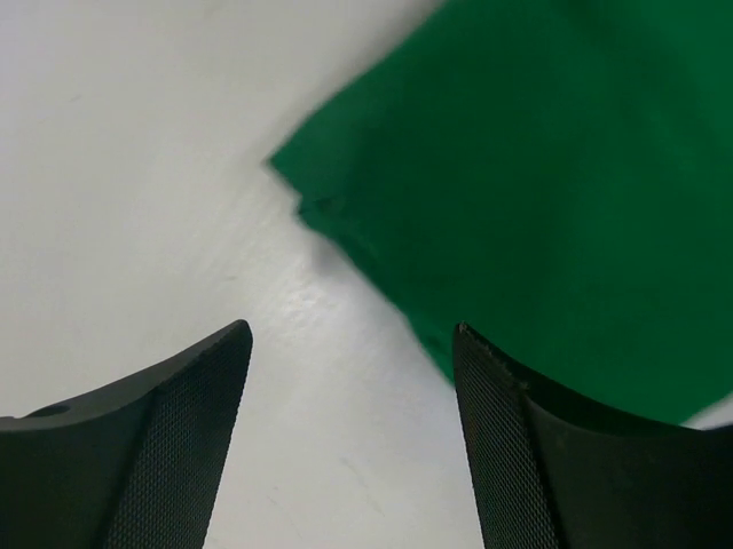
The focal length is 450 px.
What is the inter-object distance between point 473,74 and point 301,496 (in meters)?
0.239

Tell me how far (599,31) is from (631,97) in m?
0.029

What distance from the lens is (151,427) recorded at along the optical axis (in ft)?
0.265

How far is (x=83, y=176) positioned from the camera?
215 mm

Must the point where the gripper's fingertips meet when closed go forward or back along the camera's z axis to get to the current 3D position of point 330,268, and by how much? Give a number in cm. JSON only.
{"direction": "forward", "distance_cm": 6.8}

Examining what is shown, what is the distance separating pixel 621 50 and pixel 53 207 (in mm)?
267

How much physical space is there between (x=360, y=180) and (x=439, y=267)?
52 millimetres

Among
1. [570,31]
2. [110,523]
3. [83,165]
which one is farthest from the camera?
[83,165]

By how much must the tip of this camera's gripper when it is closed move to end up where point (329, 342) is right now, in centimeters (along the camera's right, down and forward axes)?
(-1.3, 1.6, 8.0)

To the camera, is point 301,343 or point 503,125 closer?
point 503,125

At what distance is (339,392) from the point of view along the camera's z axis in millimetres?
238

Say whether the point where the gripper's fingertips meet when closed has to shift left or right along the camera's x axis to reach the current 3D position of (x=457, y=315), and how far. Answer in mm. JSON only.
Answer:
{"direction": "right", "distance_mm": 47}

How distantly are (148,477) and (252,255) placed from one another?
0.148m

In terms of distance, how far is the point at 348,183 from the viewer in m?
0.194

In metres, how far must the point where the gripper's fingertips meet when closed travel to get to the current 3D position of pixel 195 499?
0.067

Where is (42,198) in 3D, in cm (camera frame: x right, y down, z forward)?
(-16.0, -4.0, 22.0)

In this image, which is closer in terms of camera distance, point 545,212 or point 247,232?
point 545,212

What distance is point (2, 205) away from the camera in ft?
0.732

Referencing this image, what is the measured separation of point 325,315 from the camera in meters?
0.225

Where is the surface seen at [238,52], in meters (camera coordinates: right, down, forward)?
(-0.055, -0.098, 0.192)

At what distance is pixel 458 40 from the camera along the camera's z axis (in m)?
0.179

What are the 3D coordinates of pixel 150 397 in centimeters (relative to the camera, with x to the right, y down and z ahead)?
(-4.0, 2.2, 8.4)

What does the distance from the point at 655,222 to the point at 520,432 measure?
6.06 inches

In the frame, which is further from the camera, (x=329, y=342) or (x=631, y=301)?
(x=329, y=342)

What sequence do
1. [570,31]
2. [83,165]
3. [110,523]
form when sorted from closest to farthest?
[110,523], [570,31], [83,165]

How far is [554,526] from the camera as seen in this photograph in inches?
2.73

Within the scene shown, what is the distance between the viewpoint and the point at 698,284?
0.189 m
